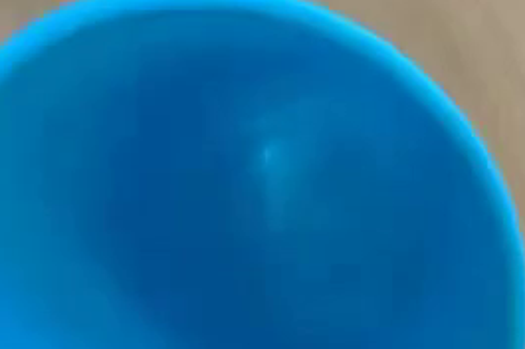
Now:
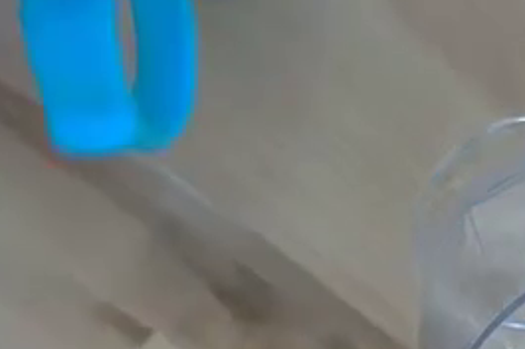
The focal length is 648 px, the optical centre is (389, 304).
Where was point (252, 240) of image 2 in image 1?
out of view
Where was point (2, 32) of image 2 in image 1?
hidden
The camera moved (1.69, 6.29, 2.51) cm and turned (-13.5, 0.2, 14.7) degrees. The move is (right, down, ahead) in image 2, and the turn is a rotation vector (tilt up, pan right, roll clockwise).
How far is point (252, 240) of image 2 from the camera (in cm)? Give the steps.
In image 1: out of view, so can't triangulate
Estimated depth ≈ 25.5 cm
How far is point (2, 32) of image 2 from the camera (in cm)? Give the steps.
In image 1: hidden, so can't triangulate
Estimated depth ≈ 21.5 cm
